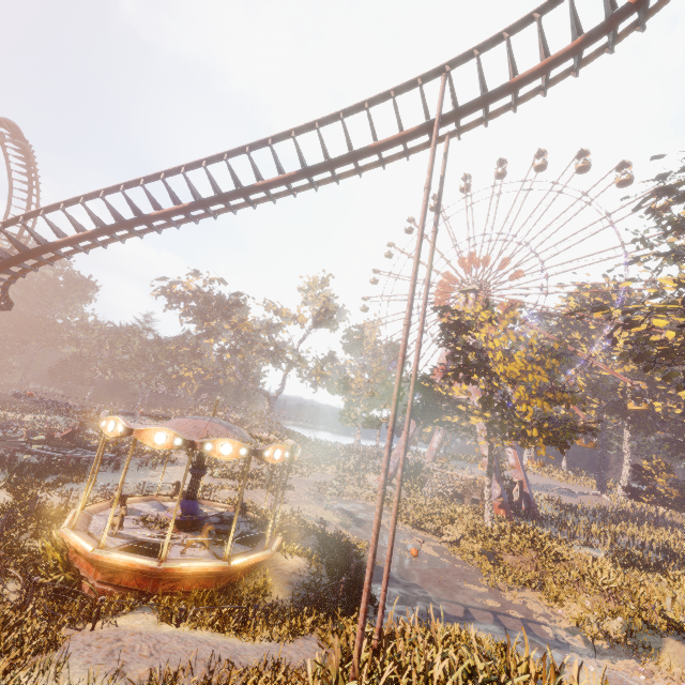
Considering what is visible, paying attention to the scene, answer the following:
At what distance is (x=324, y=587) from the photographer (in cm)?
1160

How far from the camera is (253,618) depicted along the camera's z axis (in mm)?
9633

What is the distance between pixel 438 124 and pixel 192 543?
597 inches

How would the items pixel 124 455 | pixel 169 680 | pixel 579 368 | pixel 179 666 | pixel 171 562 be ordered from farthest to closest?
pixel 579 368, pixel 124 455, pixel 171 562, pixel 179 666, pixel 169 680

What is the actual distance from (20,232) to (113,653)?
132ft

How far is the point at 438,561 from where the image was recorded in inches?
812

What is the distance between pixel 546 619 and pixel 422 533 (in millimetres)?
11082

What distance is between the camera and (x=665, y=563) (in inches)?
1000

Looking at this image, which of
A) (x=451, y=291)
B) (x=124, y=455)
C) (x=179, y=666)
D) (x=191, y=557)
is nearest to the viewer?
(x=179, y=666)

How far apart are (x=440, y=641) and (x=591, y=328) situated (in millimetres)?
67802

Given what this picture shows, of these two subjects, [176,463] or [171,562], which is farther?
[176,463]

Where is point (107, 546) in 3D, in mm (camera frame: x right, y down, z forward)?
(-7460, 6474, 10875)

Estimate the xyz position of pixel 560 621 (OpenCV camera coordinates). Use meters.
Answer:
(9.86, 12.62, 15.50)

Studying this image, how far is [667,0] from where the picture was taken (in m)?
9.86

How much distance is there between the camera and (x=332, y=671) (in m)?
6.80

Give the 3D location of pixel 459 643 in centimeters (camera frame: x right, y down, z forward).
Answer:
(334, 859, 977)

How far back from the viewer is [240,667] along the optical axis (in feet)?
24.2

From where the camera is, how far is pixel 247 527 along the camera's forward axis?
15.1 metres

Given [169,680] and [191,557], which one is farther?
[191,557]

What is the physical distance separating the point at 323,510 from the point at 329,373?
3721 centimetres

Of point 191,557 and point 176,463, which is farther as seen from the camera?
point 176,463

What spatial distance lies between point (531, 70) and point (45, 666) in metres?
18.1

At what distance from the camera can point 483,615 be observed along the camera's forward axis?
1484 centimetres
